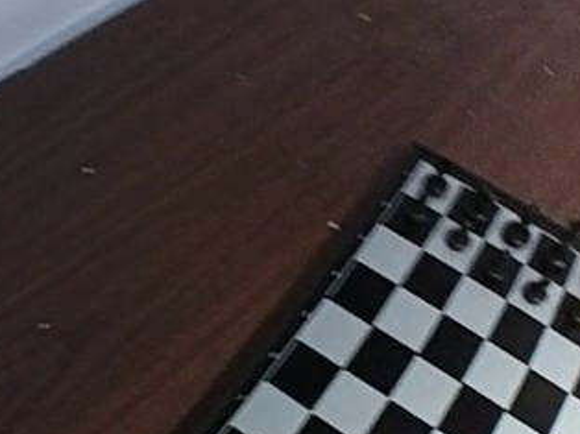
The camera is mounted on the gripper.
hey which is further back, the surface at <475, 2> or the surface at <447, 409>
(A) the surface at <475, 2> (B) the surface at <447, 409>

A

hey which is further back, the surface at <571, 386> or the surface at <108, 87>
(A) the surface at <108, 87> (B) the surface at <571, 386>

A

Tell me the distance from the viewpoint to the surface at <529, 373>.
(A) 760mm (B) 348mm

B

How far is the surface at <435, 379> from me, looking through this camera?
(A) 345mm (B) 163mm (C) 1534mm (D) 727mm

A

How much distance lies between the surface at <108, 87> and the surface at <447, 409>, point to point?
(A) 1696mm (B) 592mm (C) 1002mm (D) 349mm

D

From the camera, how far is the surface at <422, 279>?
(A) 2572mm (B) 718mm (C) 380mm (D) 1359mm

C

Length of the straight line joining the surface at <422, 279> and the surface at <571, 386>?
(A) 190mm (B) 116mm

B

